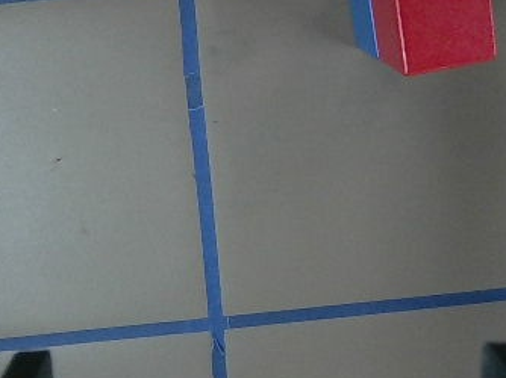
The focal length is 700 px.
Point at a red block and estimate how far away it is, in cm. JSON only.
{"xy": [431, 9], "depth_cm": 35.1}
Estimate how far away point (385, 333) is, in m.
0.500
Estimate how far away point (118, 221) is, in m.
0.475
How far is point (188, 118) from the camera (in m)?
0.460
